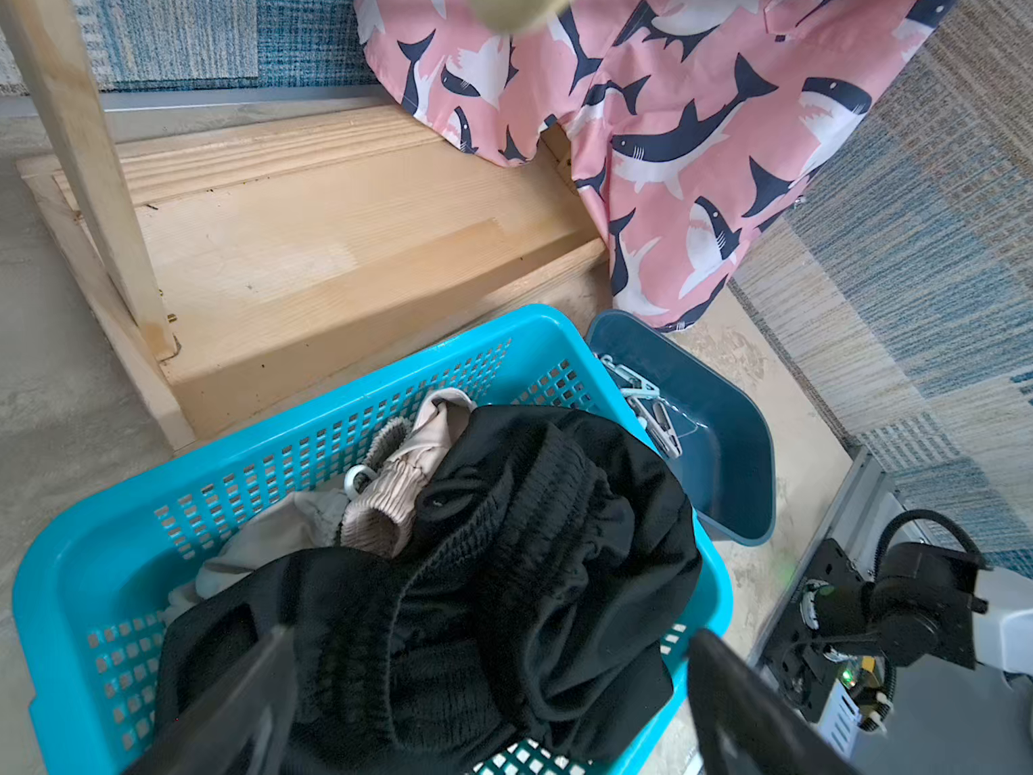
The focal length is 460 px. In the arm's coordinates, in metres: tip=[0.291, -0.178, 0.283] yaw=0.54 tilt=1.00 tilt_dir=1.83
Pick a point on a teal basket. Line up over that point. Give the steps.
Teal basket: at (102, 567)
Going straight down, the gripper lands at: (379, 609)
Gap right in the picture ≈ -0.118 m
Gap up in the picture ≈ 0.015 m
Picture right, in the arm's axes = (cos(yaw), sin(yaw)) = (cos(0.54), sin(0.54)) = (0.858, 0.514)
Picture up, in the arm's axes = (-sin(yaw), cos(yaw)) = (-0.514, 0.858)
Move = gap right × picture right + gap up × picture up = -0.118 × (0.858, 0.514) + 0.015 × (-0.514, 0.858) = (-0.109, -0.048) m
Target = tip + move = (0.291, -0.178) + (-0.109, -0.048) = (0.182, -0.226) m
Distance to move = √((-0.109)² + (-0.048)²) = 0.119 m
Lined up already (within 0.02 m)? 0.119 ≥ 0.02, so no
